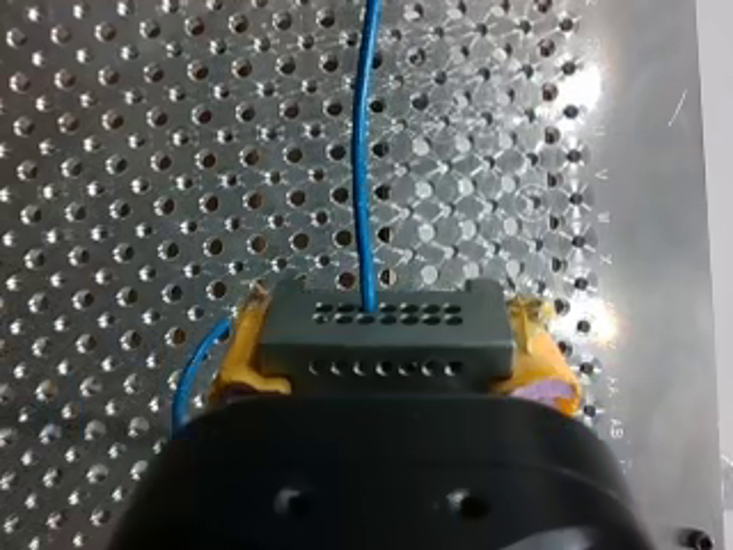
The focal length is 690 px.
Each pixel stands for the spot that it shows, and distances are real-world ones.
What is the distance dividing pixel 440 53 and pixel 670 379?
193 millimetres

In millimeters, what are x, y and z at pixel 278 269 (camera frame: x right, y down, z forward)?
(-43, -3, 336)

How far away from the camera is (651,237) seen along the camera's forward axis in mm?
333

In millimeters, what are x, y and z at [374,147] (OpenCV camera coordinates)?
(4, -62, 338)

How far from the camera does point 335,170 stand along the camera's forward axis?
33.4 centimetres

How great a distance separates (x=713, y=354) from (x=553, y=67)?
0.160 m

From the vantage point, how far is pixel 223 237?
334 millimetres

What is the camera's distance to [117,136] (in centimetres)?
33.4

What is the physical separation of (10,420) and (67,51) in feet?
0.579

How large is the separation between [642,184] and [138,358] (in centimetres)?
25.7

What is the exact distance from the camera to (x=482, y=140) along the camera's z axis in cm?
33.3

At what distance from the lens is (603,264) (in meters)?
0.333

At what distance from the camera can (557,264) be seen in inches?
13.17

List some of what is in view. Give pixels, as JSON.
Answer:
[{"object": "grey connector", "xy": [381, 335]}]

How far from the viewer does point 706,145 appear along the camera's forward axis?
0.340 metres
